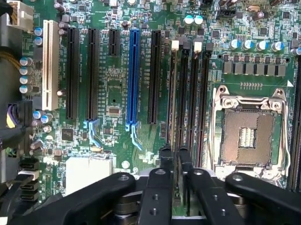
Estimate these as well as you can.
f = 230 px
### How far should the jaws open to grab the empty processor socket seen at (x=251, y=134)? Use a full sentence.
The empty processor socket seen at (x=251, y=134) is approximately 47 mm in width.

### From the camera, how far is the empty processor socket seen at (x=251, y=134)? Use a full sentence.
From the lens, the empty processor socket seen at (x=251, y=134) is about 222 mm away.

